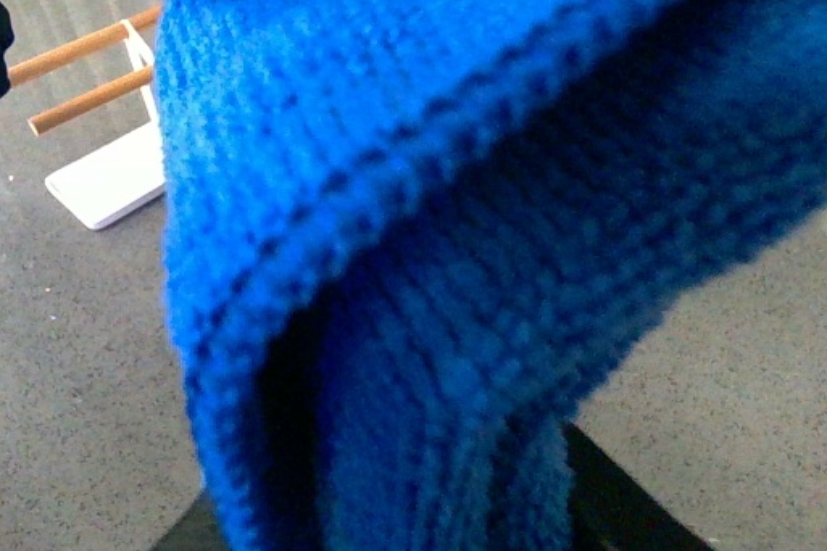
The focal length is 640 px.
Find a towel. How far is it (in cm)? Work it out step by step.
Pixel: (461, 157)
Edges: (164, 236), (812, 212)
Apparent span = sqrt((812 - 164)^2 + (236 - 212)^2) = 648 px
Actual span: about 5.7 cm
Distance = focal length * actual span / apparent span = 640 * 5.7 / 648 = 5.6 cm
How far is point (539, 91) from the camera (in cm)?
5.1
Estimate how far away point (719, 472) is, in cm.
35.4
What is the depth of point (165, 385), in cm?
45.0
